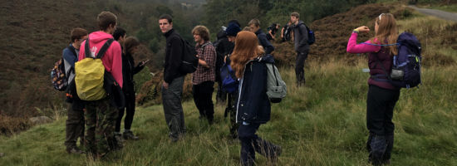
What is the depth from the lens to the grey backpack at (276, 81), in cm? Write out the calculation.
Edges: (272, 63), (273, 102)
Real span across the view: about 38.6 cm
Apparent span = sqrt((273 - 272)^2 + (102 - 63)^2) = 39 px
Focal length: about 260 px
Distance = focal length * real span / apparent span = 260 * 38.6 / 39 = 257.3 cm
